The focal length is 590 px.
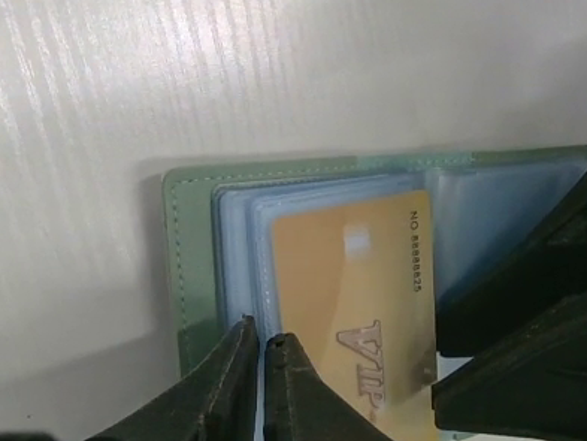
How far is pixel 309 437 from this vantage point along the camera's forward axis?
3.09 inches

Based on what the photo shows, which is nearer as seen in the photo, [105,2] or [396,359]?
[105,2]

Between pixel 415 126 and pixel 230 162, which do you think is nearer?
pixel 230 162

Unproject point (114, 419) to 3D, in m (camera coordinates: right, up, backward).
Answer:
(-0.049, -0.054, -0.153)

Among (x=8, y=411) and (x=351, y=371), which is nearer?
(x=8, y=411)

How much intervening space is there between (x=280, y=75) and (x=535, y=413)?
0.12m

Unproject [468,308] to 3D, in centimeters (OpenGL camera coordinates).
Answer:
(5.6, -2.8, -18.5)

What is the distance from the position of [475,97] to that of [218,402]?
0.14m

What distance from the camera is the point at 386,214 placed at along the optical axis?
0.17 meters

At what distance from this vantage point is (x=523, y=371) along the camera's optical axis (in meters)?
0.15

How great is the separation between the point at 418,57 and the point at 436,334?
0.09 metres

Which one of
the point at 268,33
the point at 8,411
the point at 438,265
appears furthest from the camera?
the point at 438,265

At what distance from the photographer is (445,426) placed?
16.4cm

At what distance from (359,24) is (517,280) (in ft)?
0.29

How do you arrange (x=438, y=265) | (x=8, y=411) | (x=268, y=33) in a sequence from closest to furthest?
1. (x=8, y=411)
2. (x=268, y=33)
3. (x=438, y=265)

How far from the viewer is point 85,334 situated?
0.15 m

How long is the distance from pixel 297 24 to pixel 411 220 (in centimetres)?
6.4

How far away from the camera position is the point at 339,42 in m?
0.17

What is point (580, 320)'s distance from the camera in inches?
5.53

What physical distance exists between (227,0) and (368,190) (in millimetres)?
63

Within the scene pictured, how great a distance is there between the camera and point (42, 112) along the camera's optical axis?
139 millimetres

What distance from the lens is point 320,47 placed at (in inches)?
6.70

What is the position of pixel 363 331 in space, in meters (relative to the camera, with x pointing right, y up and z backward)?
(0.020, -0.032, -0.168)
